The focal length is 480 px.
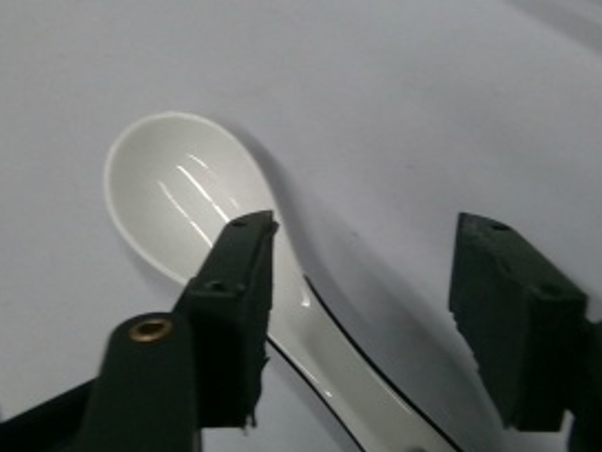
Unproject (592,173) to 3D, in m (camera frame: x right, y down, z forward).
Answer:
(0.078, -0.014, 0.126)

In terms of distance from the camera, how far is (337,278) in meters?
0.134

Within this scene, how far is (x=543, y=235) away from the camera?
123 mm

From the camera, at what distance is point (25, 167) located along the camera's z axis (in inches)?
7.03

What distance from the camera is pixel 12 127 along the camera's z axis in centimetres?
18.8

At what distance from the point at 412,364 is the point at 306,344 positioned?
0.028 m

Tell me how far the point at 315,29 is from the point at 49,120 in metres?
0.106

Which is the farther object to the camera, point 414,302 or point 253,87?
point 253,87

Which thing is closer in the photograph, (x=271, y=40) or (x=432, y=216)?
(x=432, y=216)

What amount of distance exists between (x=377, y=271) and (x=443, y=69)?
0.223 feet

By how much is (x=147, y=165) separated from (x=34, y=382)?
0.239 feet

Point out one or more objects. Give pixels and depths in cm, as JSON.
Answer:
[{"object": "white ceramic spoon", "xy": [180, 191], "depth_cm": 14.9}]

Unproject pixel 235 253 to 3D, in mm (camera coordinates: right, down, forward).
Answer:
(-11, 5, 85)

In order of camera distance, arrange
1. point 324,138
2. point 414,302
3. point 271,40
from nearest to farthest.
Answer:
point 414,302, point 324,138, point 271,40

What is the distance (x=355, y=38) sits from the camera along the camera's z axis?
0.162 meters

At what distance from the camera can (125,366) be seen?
6.0cm

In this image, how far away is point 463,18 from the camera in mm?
153

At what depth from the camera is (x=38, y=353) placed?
0.149 m
